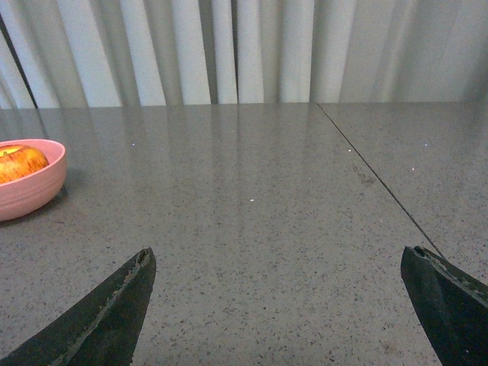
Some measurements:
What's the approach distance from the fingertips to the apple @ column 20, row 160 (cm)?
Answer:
Roughly 23 cm.
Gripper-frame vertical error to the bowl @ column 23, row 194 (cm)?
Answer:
Move the gripper 9 cm down.
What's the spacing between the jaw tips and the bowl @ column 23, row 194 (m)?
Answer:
Close to 0.31 m.
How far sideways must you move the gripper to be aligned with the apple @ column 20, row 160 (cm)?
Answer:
It comes to 26 cm to the left.
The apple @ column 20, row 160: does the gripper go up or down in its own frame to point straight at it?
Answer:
Go down.
